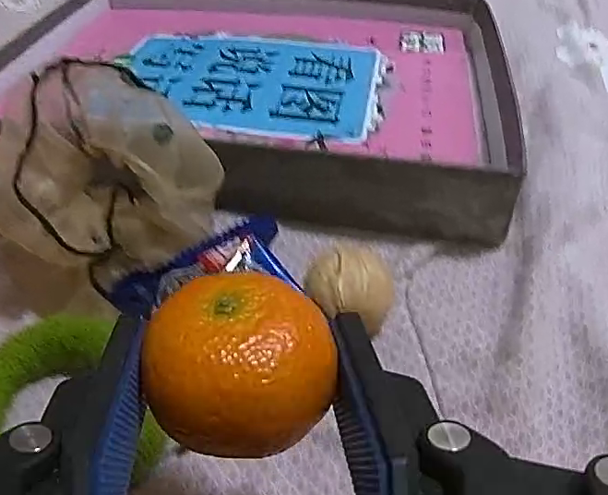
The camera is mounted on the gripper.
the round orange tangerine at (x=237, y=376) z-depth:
9.7 cm
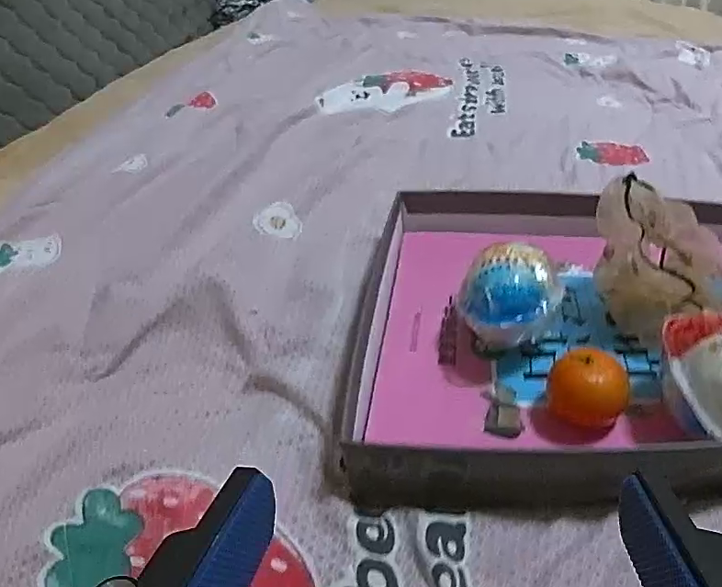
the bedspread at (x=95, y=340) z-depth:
31.7 cm
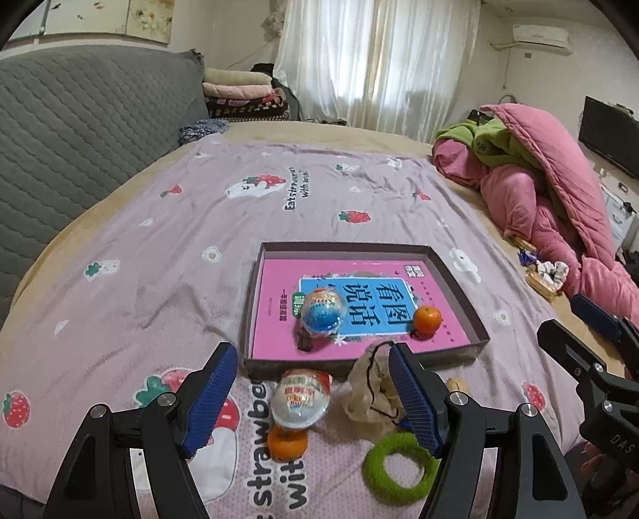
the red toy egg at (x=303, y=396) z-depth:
19.7 cm
